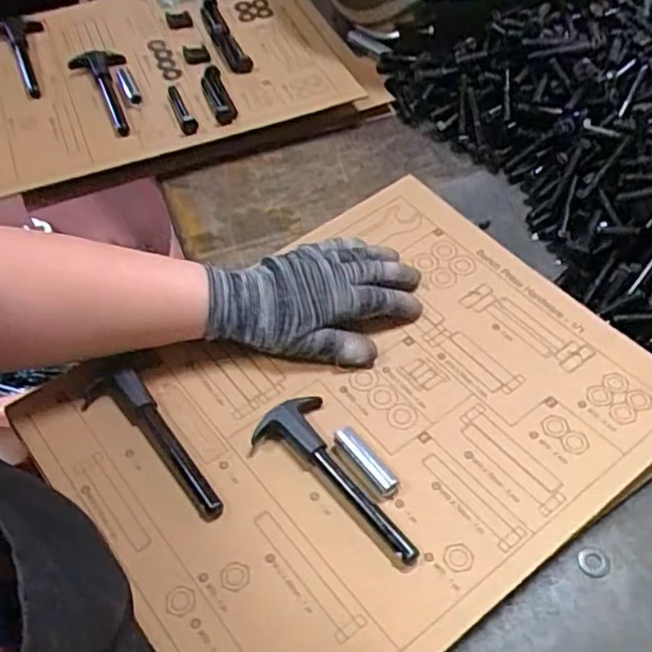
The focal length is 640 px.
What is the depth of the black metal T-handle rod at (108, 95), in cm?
63.0
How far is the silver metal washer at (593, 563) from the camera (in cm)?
42.1
